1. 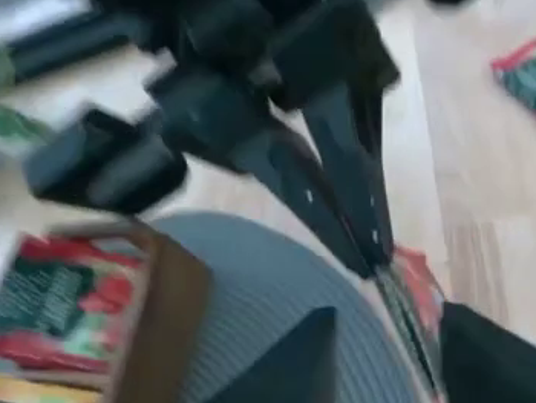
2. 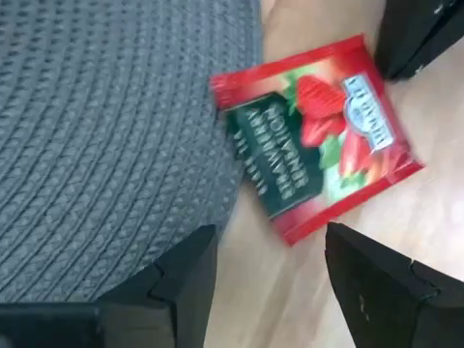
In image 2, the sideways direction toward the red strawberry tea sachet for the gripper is right.
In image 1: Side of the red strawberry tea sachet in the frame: left.
